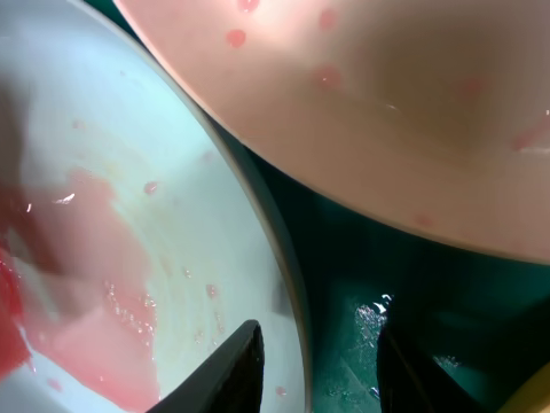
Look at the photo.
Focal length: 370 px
end effector lateral offset to the white plate located at (53, 70): 3 in to the left
end effector to the white plate located at (53, 70) axial: 2 in
